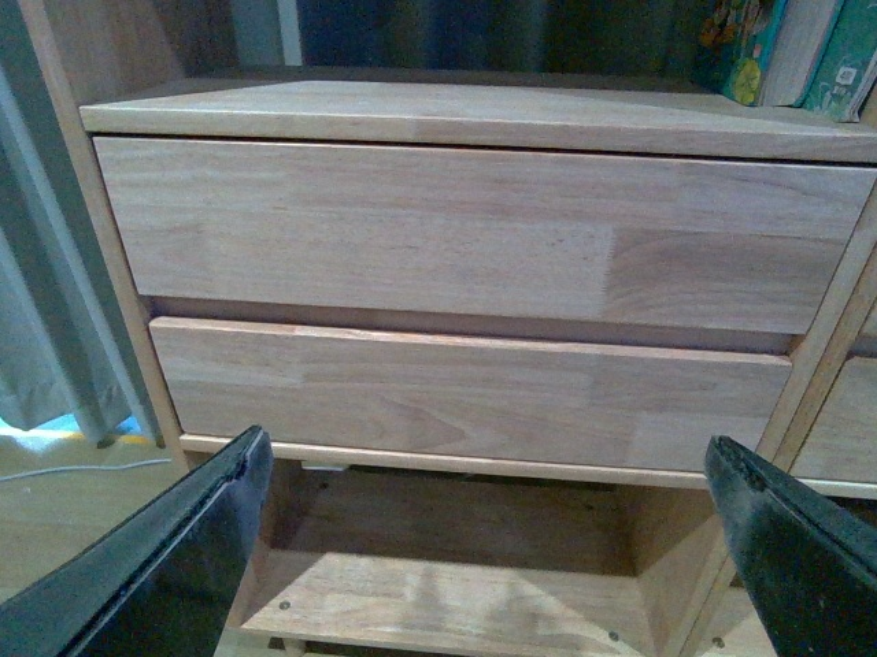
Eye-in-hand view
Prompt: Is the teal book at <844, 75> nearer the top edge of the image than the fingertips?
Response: Yes.

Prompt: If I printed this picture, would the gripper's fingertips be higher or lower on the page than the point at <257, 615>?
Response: Higher.

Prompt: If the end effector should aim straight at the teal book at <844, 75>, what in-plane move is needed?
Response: 0.281 metres to the right, 0.037 metres up.

